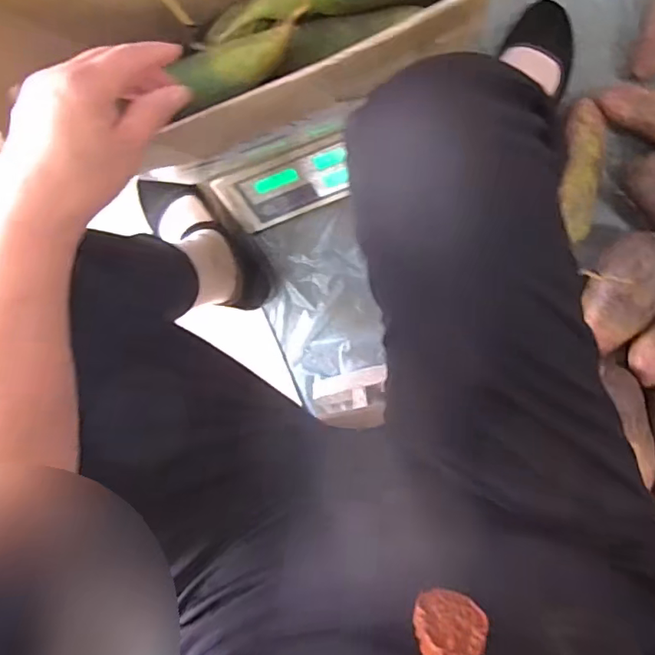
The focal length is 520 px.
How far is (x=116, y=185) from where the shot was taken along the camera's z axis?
0.301 metres

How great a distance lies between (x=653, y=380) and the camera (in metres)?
0.604

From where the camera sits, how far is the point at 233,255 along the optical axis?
660 millimetres

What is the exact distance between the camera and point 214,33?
48.5 centimetres

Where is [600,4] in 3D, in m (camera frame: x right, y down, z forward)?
(0.337, -0.399, 0.563)

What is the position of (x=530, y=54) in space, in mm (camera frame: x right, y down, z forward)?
(244, -329, 564)

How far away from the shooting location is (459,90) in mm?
242

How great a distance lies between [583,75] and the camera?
0.574 meters

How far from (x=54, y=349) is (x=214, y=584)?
0.185 metres

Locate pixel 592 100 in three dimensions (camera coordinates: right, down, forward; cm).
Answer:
(31.7, -27.3, 56.3)

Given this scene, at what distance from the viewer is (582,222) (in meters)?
0.568

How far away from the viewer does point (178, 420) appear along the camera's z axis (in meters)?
0.473

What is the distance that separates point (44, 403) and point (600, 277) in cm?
56.6

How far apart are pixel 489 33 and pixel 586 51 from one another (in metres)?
0.120

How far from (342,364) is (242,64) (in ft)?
1.381

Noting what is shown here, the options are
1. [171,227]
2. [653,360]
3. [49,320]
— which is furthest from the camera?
[171,227]

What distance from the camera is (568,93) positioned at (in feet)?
1.908

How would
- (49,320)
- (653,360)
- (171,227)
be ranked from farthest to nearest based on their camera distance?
(171,227), (653,360), (49,320)

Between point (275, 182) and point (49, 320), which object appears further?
point (275, 182)

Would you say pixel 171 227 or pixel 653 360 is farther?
pixel 171 227

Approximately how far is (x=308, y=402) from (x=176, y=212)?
0.313 meters

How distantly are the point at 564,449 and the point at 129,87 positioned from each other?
33.9cm

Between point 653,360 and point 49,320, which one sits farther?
point 653,360
